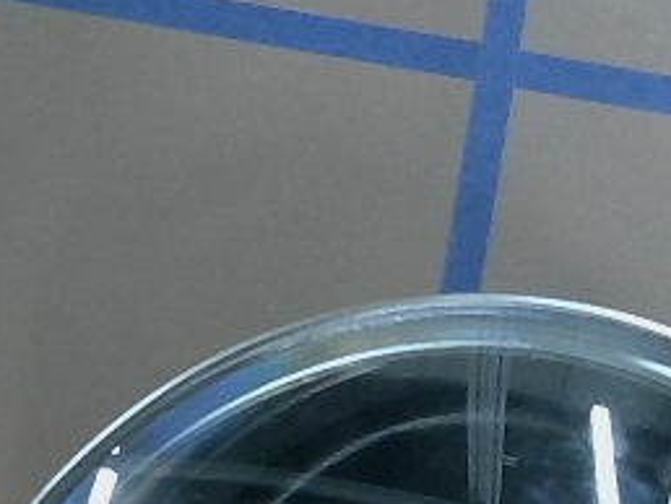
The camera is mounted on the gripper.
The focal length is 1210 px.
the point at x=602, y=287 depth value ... 0.301 m.
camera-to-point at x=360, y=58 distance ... 0.314 m.
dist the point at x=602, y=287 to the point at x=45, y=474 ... 0.146 m.
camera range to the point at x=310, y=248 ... 0.306 m.
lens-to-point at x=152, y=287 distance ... 0.306 m.
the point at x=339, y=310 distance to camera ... 0.303 m.
